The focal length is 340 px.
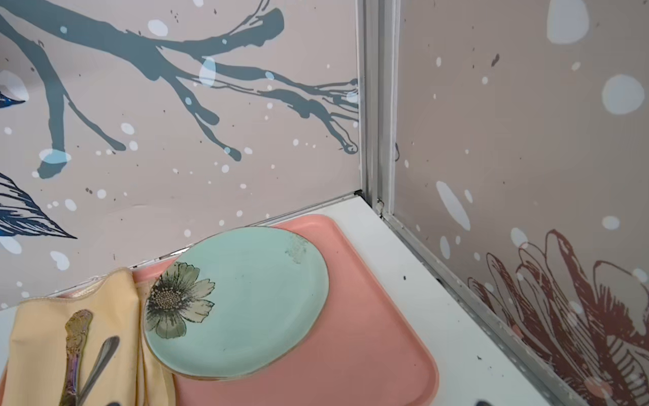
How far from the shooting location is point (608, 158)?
0.254 metres

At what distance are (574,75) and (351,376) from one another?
0.271 m

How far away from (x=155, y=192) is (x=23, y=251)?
178 millimetres

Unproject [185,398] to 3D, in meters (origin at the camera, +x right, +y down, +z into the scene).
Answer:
(-0.122, 0.160, 0.282)

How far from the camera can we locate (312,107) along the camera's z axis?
1.564 ft

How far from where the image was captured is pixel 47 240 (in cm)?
41.0

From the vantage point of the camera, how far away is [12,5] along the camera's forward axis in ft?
1.038

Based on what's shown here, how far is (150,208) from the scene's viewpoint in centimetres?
44.8

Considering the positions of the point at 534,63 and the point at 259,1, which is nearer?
the point at 534,63

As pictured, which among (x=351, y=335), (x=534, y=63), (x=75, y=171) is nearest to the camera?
(x=534, y=63)

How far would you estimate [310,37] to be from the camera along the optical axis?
43.5cm

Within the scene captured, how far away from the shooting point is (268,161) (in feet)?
1.596

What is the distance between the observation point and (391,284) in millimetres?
375

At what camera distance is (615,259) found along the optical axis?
0.266 metres

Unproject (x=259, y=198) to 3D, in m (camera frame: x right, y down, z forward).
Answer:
(-0.099, -0.005, 0.505)

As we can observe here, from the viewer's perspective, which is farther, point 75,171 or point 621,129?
point 75,171

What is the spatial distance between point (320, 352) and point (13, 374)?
29.4 centimetres

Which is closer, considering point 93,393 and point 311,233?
point 93,393

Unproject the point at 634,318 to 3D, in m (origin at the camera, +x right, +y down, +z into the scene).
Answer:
(0.225, 0.080, 0.264)

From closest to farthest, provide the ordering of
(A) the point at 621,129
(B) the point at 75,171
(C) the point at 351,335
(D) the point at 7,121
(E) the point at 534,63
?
(A) the point at 621,129 < (E) the point at 534,63 < (C) the point at 351,335 < (D) the point at 7,121 < (B) the point at 75,171

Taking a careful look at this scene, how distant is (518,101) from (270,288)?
0.284 metres

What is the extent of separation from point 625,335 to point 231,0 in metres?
0.464

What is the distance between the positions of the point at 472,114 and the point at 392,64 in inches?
5.33
